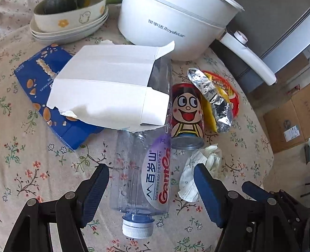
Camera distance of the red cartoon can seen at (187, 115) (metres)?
roughly 0.174 m
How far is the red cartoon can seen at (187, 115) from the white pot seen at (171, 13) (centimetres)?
roughly 15.7 cm
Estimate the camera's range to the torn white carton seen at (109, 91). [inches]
roughly 5.3 in
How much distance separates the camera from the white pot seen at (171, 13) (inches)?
roughly 6.7 in
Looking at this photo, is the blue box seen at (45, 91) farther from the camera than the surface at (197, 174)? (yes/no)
yes
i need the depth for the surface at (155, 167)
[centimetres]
roughly 12.3 cm
